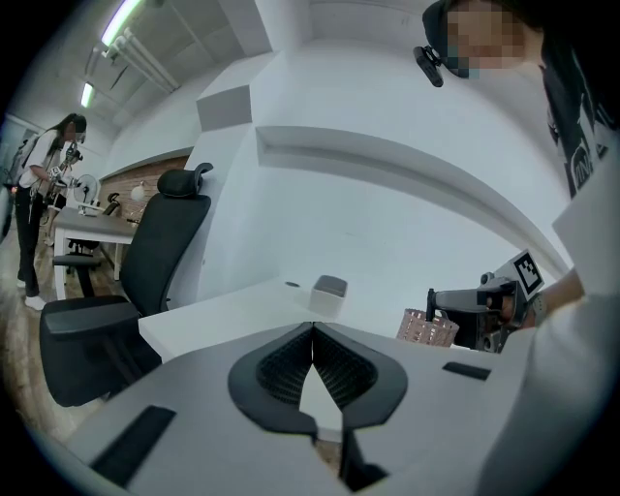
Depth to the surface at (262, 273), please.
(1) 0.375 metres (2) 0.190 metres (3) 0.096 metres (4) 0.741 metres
(4)
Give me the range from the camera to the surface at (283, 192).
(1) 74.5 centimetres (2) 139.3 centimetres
(1)
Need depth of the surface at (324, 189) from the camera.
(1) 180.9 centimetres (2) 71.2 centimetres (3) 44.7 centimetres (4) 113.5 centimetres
(2)
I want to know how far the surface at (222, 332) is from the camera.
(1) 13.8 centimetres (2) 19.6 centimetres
(2)
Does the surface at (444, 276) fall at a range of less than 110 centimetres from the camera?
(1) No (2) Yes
(2)
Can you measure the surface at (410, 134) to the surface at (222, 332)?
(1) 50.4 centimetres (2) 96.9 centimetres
(2)
